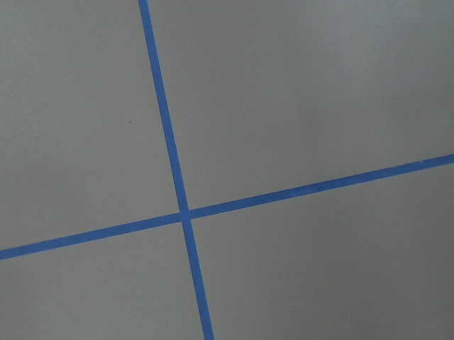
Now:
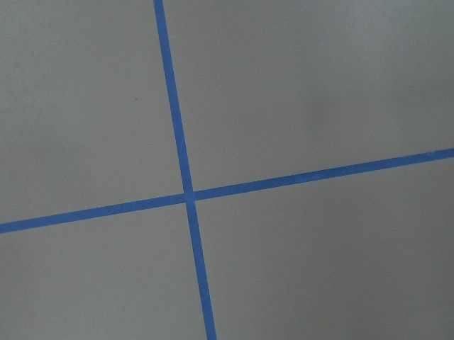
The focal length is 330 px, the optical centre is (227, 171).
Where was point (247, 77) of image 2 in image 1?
[236, 97]
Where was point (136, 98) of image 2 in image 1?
[130, 122]
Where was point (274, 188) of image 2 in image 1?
[268, 203]
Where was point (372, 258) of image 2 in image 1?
[368, 268]
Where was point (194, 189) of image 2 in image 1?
[190, 208]
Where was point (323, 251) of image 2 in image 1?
[320, 264]
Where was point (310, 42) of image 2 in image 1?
[296, 61]
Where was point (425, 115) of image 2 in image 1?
[412, 126]
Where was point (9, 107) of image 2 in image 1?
[6, 135]
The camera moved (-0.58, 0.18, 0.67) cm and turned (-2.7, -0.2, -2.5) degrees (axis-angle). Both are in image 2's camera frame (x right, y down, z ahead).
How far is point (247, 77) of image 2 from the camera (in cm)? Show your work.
Match in image 1: (236, 97)
Lens distortion: small
Without the rotation = (236, 97) rotated by (2.7, 0.2, 2.5) degrees = (241, 81)
Shift in x = 241 - 247 = -6 px, too small to triangulate
Depth by eye: about 35.9 cm
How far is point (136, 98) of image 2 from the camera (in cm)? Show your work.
Match in image 1: (130, 122)
Lens distortion: small
Without the rotation = (130, 122) rotated by (2.7, 0.2, 2.5) degrees = (133, 102)
Shift in y = 102 - 98 = 4 px, too small to triangulate
Depth by eye: about 35.6 cm
